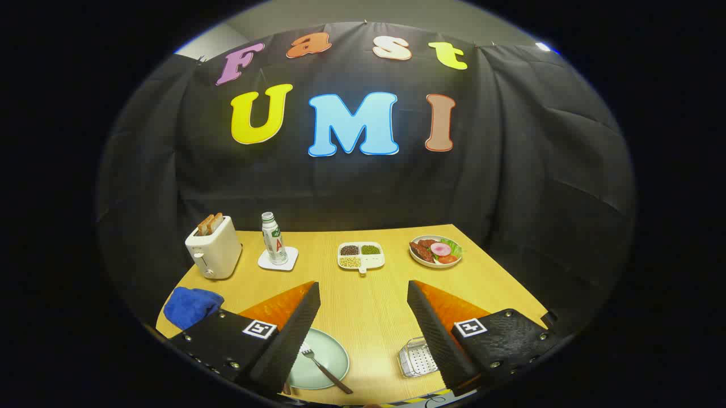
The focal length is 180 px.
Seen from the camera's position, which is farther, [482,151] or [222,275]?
[482,151]

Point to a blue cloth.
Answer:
(190, 305)

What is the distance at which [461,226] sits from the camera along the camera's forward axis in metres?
0.87

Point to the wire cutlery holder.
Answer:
(417, 358)

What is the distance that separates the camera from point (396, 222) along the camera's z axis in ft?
2.62

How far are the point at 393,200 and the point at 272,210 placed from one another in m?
0.50

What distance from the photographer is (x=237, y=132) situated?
0.51 m

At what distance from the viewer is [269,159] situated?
0.59m

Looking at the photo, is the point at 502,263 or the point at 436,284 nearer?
the point at 436,284

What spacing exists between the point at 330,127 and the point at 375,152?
7.67 inches

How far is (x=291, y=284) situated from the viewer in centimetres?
42.8

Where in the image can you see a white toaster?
(214, 249)

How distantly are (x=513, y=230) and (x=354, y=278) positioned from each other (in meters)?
0.78

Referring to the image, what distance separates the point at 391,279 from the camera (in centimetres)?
48.6

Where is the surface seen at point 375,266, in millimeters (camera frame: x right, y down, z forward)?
(23, 211, 533)

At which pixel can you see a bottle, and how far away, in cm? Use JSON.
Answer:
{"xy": [274, 239], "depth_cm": 46.3}

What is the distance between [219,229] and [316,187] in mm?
396

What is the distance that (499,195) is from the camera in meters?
0.76

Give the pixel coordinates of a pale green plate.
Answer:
(329, 354)

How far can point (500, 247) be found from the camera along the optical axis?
751 millimetres

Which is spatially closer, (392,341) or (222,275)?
(392,341)

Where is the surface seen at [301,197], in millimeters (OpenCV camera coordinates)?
(-259, -38, 677)
